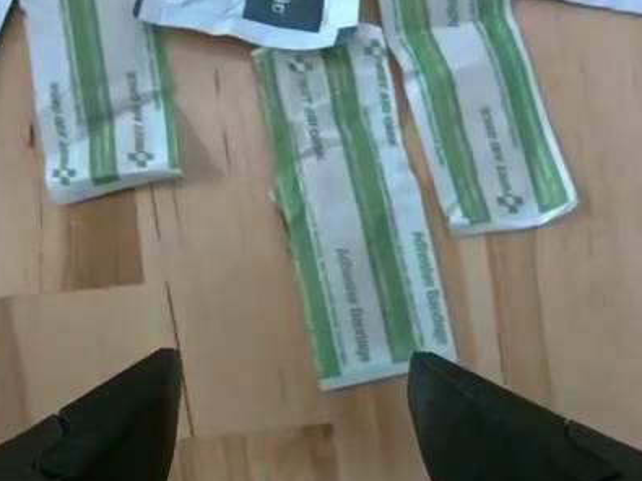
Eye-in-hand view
**If the gripper were directly over the green strip packet at <506, 190> but should be over the squarish white packet at <290, 21>, which way should it shift to correct the error, right or left?
(A) right
(B) left**
(B) left

**If a tool must reach the squarish white packet at <290, 21> from the side not facing the green strip packet at <506, 190>, is that left or right, from the camera's view?
(A) right
(B) left**
(B) left

**If you scatter-plot the objects' pixel coordinates on matplotlib's default y-up axes without inverting them, which of the white antiseptic towelette packet at <347, 197> or the squarish white packet at <290, 21> is plotted higher?
(A) the white antiseptic towelette packet
(B) the squarish white packet**
(A) the white antiseptic towelette packet

